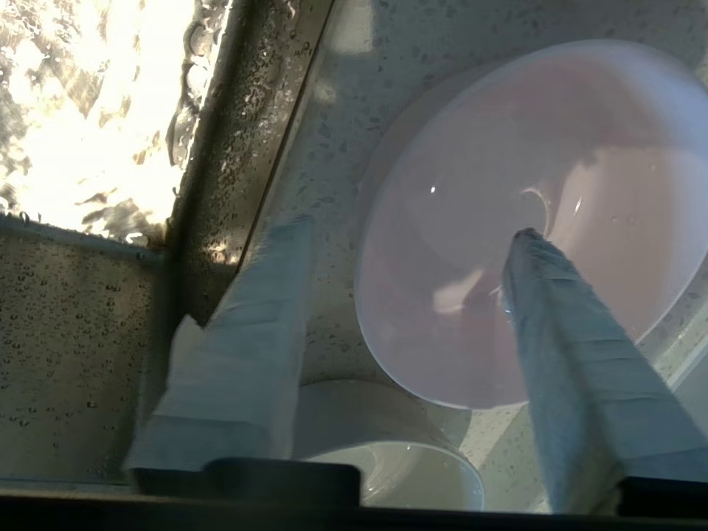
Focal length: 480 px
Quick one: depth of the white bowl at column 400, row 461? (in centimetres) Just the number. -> 23.5
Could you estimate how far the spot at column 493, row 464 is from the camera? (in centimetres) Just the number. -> 25.9
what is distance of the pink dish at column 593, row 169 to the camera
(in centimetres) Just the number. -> 17.0
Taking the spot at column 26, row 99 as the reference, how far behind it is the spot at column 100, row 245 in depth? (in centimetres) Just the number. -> 5.2
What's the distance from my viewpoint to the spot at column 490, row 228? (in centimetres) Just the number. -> 17.7
